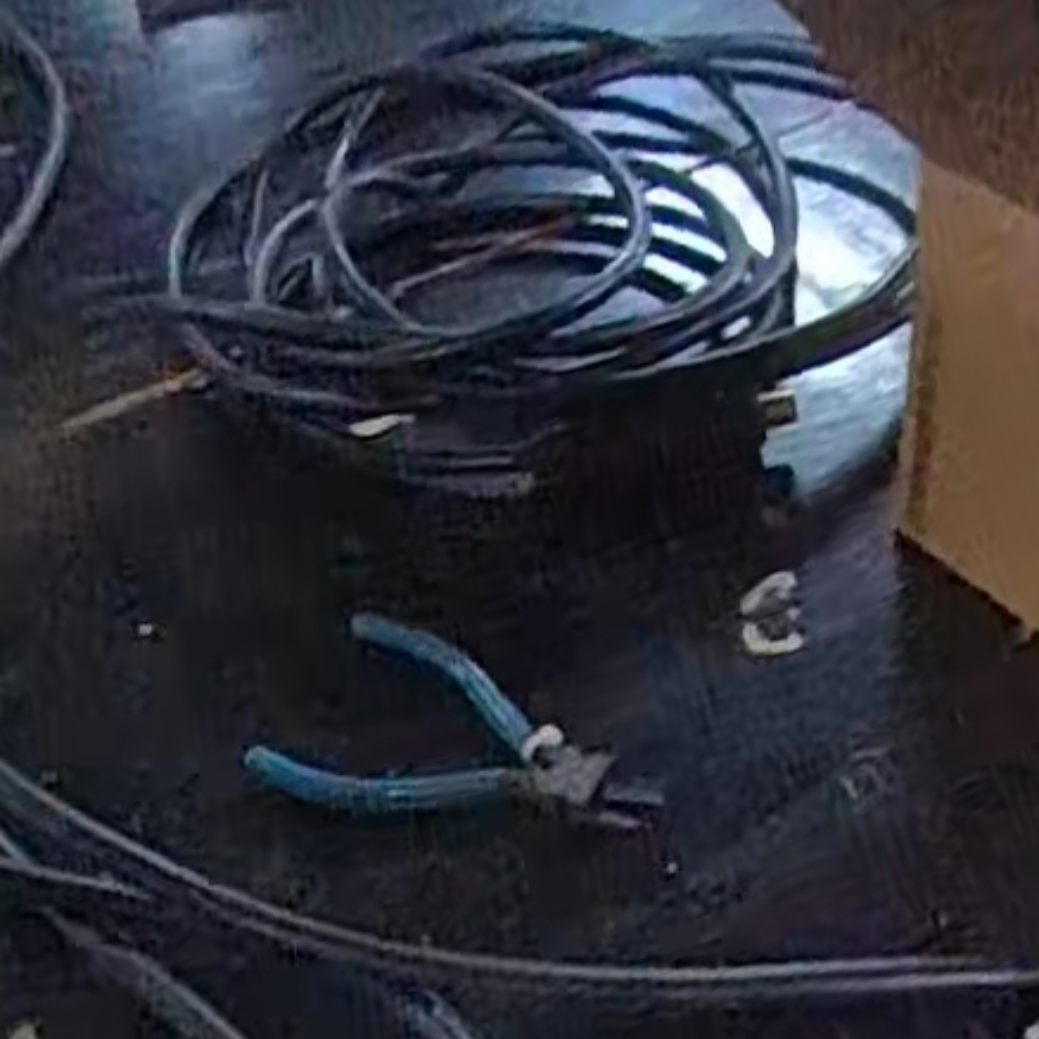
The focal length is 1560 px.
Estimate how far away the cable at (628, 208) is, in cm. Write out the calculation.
Opposite edges: (163, 315), (908, 203)
Real size: about 32.0 cm
Size in pixels = sqrt((908 - 163)^2 + (315 - 203)^2) = 753 px
Distance from the camera = focal length * real size / size in pixels = 1560 * 32.0 / 753 = 66.3 cm
